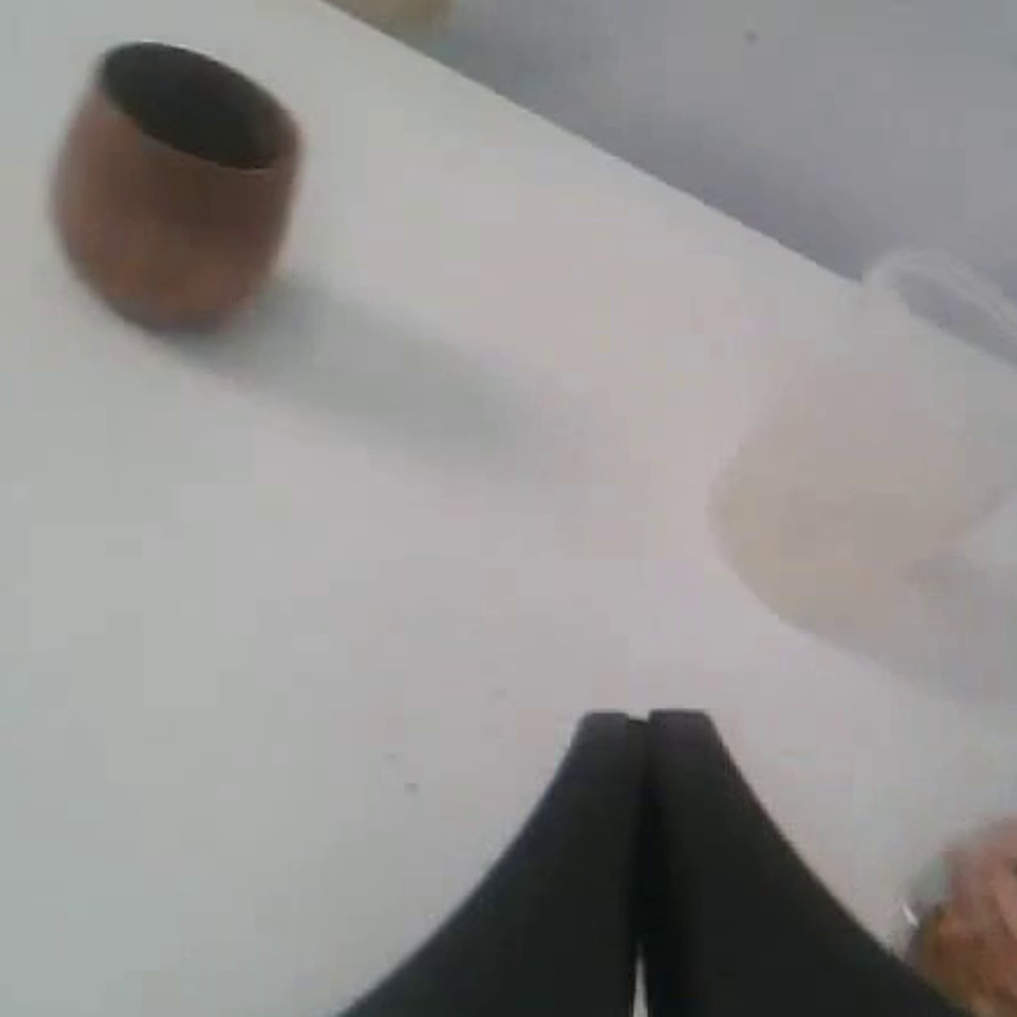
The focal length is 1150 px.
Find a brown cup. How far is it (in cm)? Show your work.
Position in the image: (174, 183)
Edge pixels: (126, 316), (220, 64)
Span in pixels = sqrt((220 - 126)^2 + (316 - 64)^2) = 269 px
True span: about 9.2 cm
Distance = focal length * true span / span in pixels = 1150 * 9.2 / 269 = 39.3 cm
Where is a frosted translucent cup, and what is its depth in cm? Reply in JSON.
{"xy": [863, 487], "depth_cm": 44.5}
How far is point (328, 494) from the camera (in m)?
0.398
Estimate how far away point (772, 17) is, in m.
0.675
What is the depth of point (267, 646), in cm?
34.5
